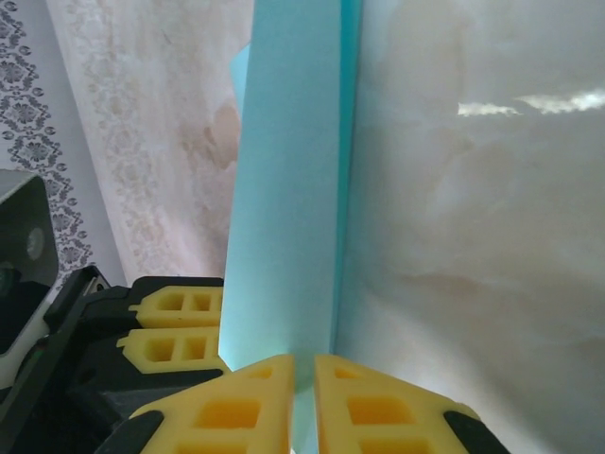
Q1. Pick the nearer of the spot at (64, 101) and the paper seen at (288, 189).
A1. Weighing the spot at (64, 101) against the paper seen at (288, 189) for camera distance, the nearer is the paper seen at (288, 189).

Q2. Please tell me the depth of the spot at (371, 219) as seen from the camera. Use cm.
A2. The spot at (371, 219) sits 10.0 cm from the camera.

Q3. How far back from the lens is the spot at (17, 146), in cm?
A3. The estimated depth of the spot at (17, 146) from the camera is 55.9 cm.

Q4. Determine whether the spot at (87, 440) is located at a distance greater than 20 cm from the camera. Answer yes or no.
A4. No

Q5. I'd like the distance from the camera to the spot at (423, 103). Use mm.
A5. The spot at (423, 103) appears at a camera distance of 77 mm.

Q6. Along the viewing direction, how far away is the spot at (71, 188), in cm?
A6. The estimated depth of the spot at (71, 188) from the camera is 59.8 cm.

